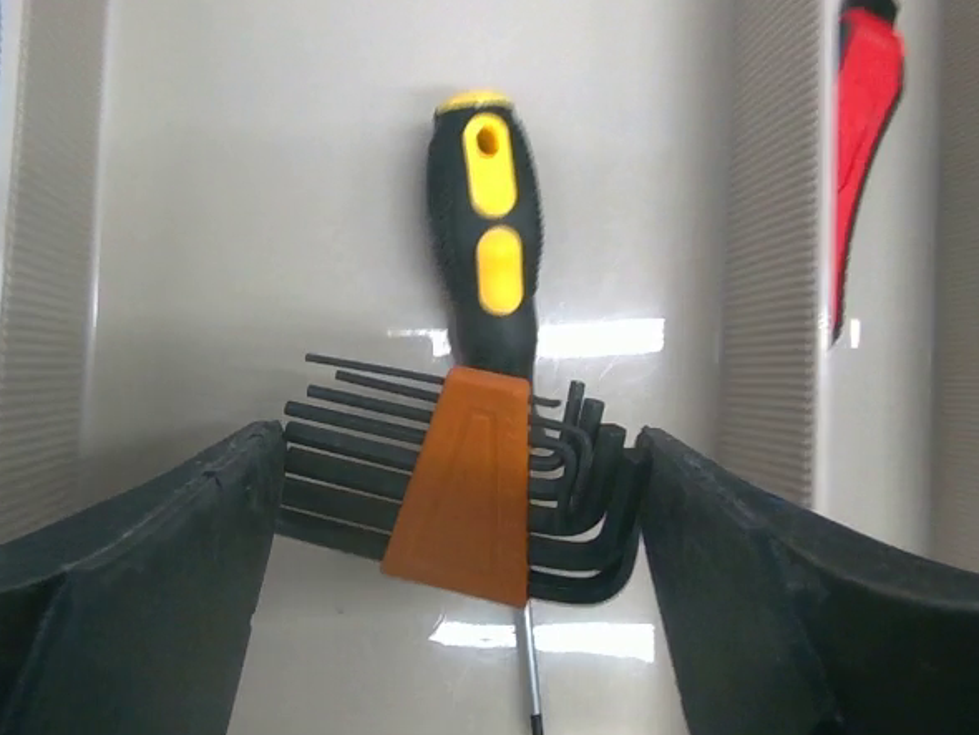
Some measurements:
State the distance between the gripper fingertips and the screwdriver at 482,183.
About 57 millimetres from the screwdriver at 482,183.

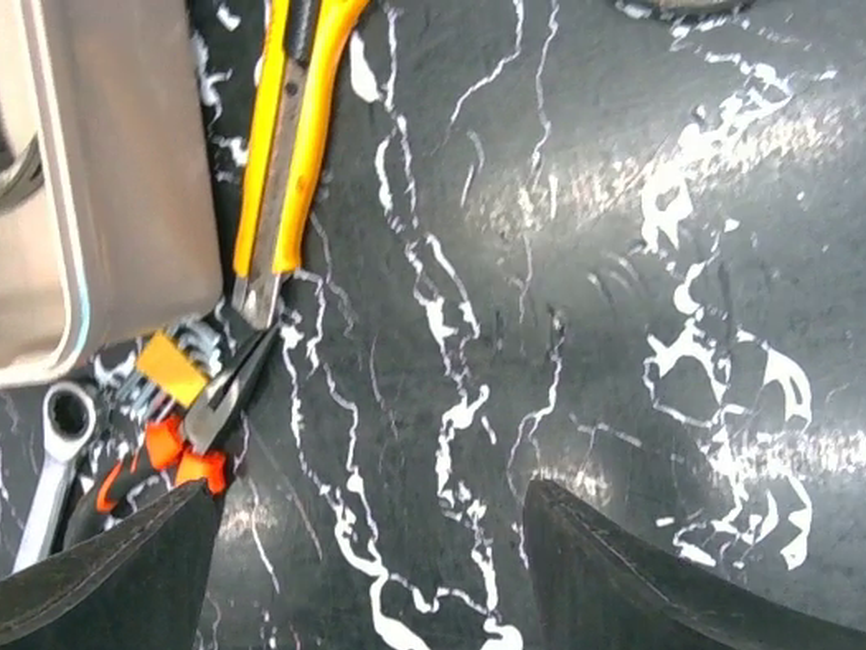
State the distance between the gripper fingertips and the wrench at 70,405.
About 250 millimetres from the wrench at 70,405.

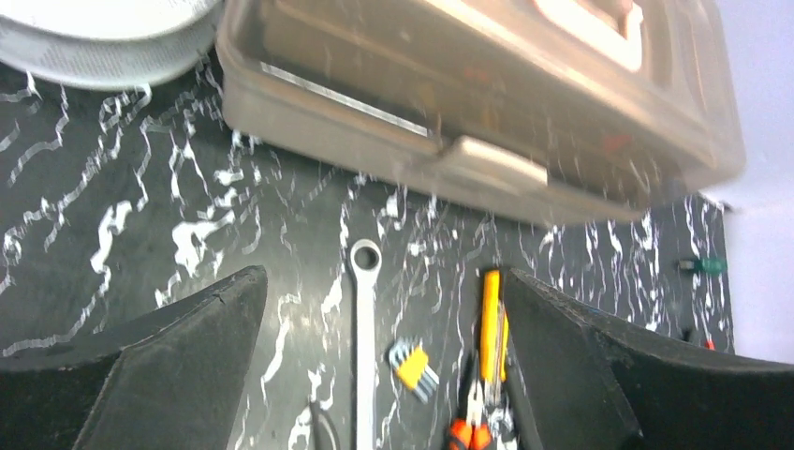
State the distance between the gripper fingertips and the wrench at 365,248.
About 236 millimetres from the wrench at 365,248.

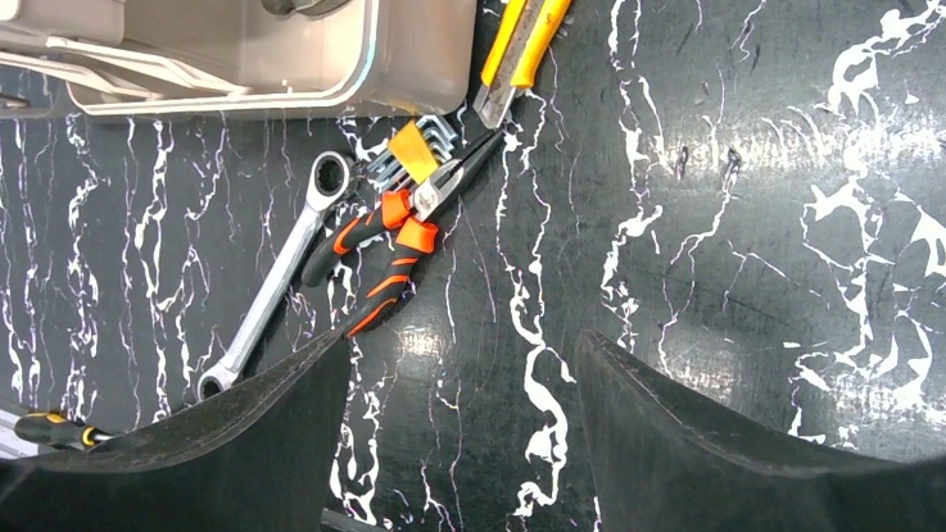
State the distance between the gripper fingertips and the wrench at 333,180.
About 242 millimetres from the wrench at 333,180.

